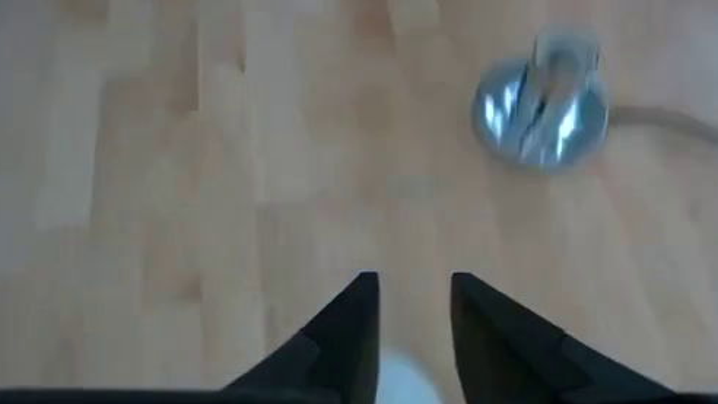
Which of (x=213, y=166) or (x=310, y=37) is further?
(x=310, y=37)

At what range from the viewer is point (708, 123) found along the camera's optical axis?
358 mm

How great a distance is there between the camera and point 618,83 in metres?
0.376

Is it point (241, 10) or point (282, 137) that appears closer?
point (282, 137)

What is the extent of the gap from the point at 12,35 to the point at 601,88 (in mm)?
515

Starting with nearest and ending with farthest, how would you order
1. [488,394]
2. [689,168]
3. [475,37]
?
[488,394] → [689,168] → [475,37]

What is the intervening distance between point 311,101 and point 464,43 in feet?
0.456

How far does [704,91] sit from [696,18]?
2.97 inches

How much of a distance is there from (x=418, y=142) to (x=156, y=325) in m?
0.229

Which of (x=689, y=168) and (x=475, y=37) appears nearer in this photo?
(x=689, y=168)

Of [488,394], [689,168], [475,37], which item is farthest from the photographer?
[475,37]

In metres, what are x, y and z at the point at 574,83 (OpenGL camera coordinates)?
(0.137, 0.075, -0.300)

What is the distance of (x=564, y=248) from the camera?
327 millimetres

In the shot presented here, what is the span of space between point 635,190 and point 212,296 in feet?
1.024

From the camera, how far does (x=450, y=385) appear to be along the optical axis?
0.298 m

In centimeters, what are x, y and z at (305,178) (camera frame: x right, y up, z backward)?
(-4.0, 1.8, -36.2)

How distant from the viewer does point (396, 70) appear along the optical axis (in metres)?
0.395

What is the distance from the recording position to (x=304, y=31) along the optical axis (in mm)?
418

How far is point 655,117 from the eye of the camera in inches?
14.27

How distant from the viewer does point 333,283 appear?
329mm

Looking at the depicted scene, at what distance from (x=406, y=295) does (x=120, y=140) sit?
0.850 feet

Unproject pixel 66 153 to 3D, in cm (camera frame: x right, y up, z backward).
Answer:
(-23.5, 3.9, -38.5)

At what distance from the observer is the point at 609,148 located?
0.354 metres
